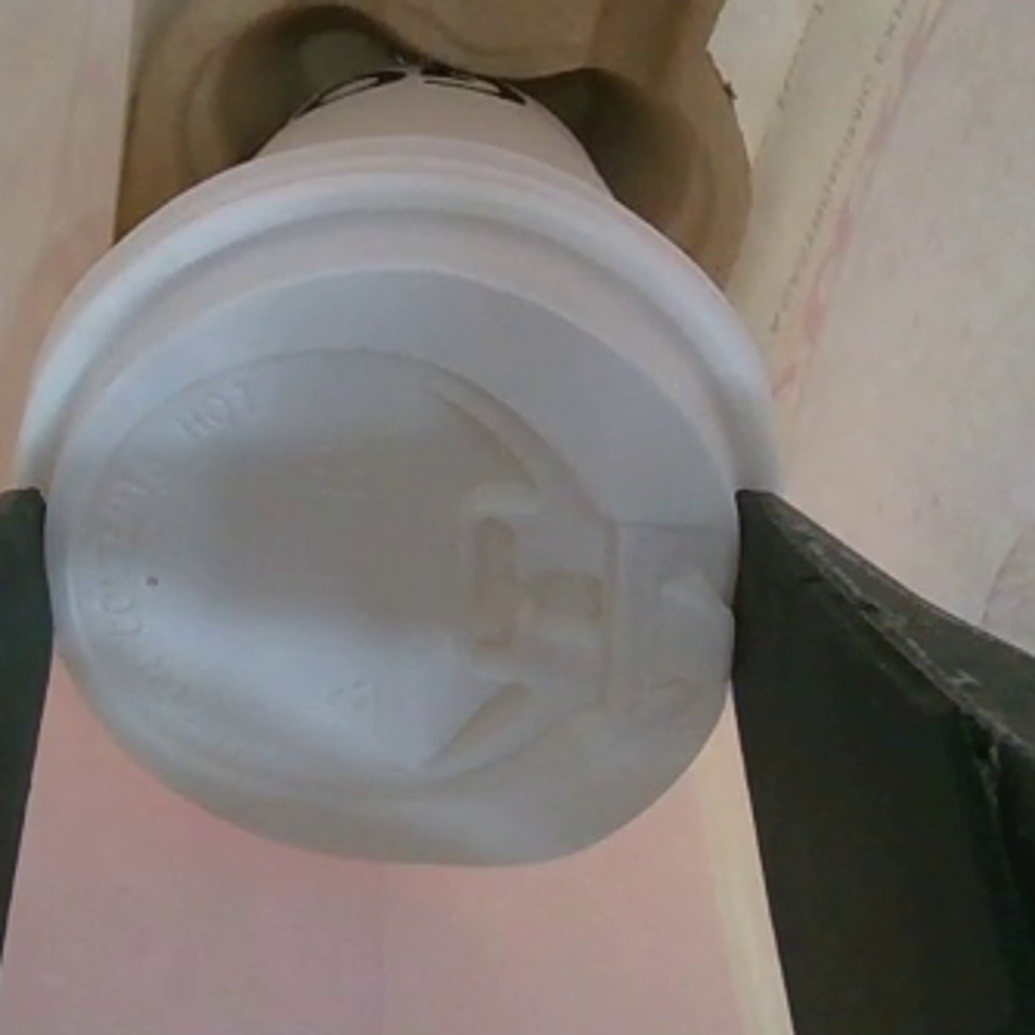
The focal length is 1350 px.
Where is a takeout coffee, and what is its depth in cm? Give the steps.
Location: (385, 574)
Edge pixels: (139, 223), (674, 783)
Apparent span = sqrt((674 - 139)**2 + (783 - 223)**2) = 774 px
True span ~ 7.9 cm
Distance from the camera = focal length * true span / apparent span = 1350 * 7.9 / 774 = 13.8 cm
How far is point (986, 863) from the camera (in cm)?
8.0
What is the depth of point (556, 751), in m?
0.138
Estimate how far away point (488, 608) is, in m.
0.132
